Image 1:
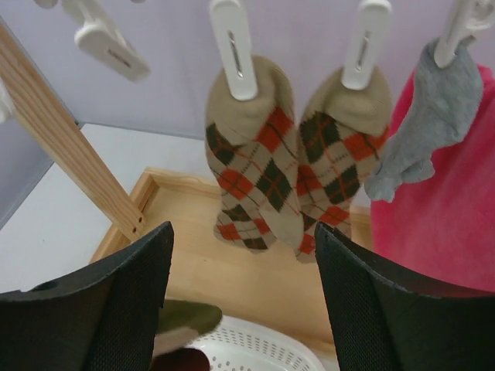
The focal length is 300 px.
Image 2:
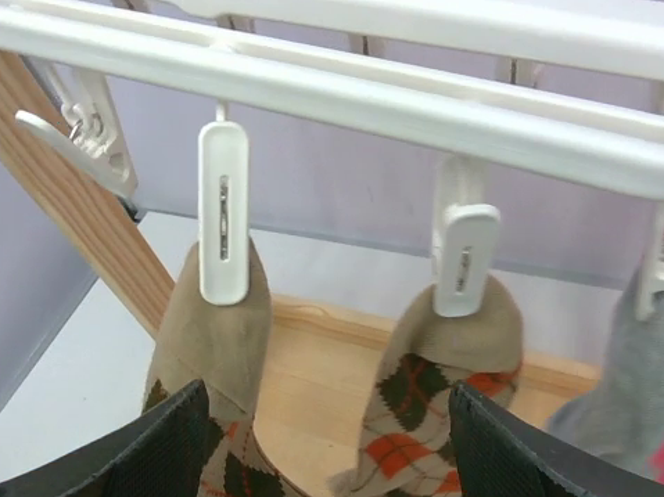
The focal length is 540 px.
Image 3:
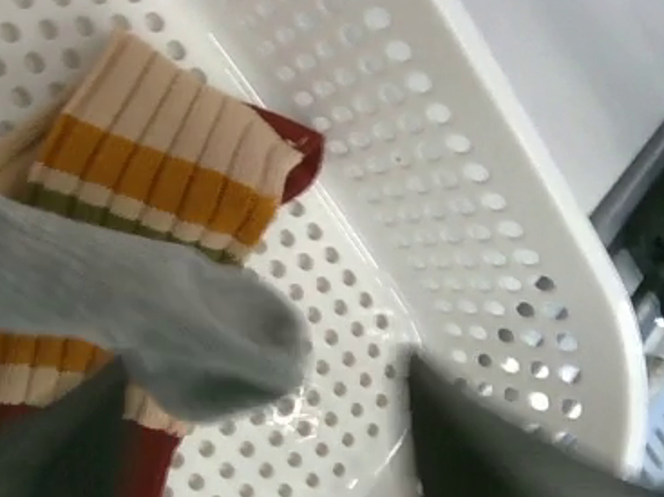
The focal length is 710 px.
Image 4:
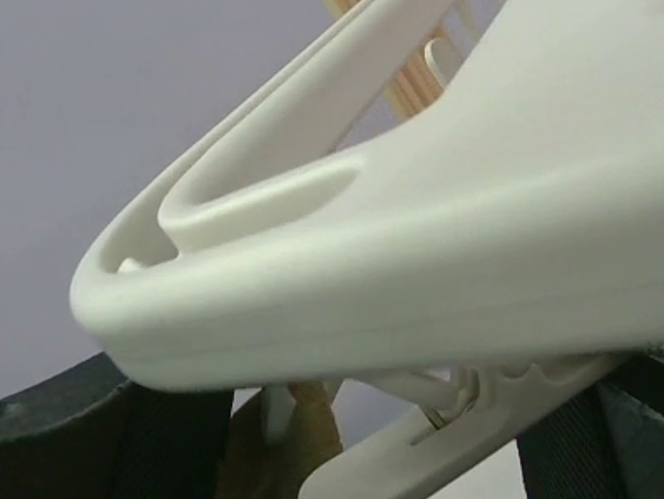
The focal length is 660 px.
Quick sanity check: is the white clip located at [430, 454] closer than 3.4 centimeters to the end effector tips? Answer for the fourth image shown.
no
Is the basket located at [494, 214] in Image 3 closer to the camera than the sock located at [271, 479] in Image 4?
no
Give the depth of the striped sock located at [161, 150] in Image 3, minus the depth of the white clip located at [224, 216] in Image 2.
4.8 centimeters
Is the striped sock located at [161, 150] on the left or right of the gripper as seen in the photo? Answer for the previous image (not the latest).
left
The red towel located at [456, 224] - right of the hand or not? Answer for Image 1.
yes
